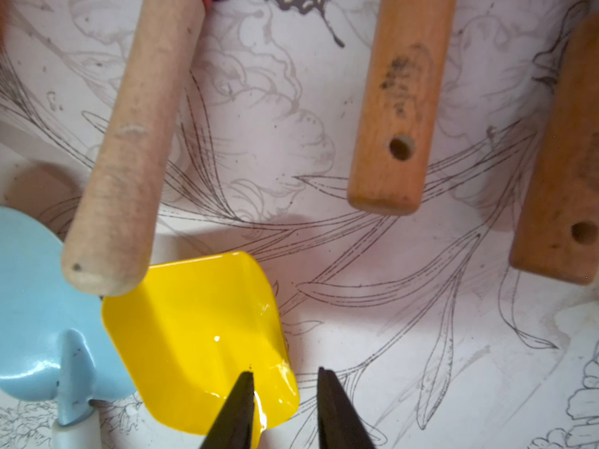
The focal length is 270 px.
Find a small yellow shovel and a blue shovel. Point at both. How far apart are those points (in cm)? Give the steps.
Small yellow shovel: at (193, 329), depth ≈ 12.2 cm
Blue shovel: at (47, 354), depth ≈ 12.5 cm
Gap across the image ≈ 7.0 cm
Depth gap = 12.5 - 12.2 = 0.3 cm
Straight-line distance = sqrt(gap across the image^2 + depth gap^2) = sqrt(7.0^2 + 0.3^2) = 7.0 cm
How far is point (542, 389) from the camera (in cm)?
12.9
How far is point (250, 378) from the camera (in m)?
0.090
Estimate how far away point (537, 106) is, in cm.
10.1
